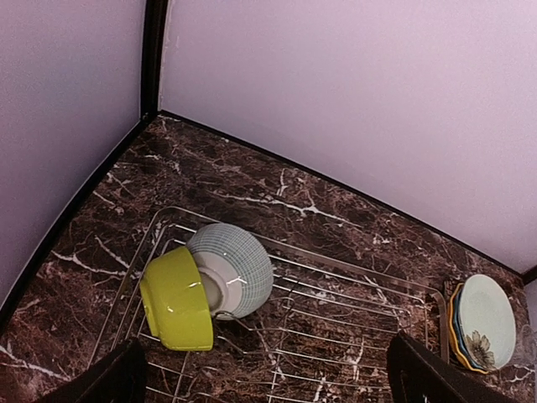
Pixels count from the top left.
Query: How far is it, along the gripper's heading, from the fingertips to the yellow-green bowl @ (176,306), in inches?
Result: 4.4
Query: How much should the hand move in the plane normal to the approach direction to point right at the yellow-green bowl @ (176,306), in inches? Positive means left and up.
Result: 3.0, -3.5
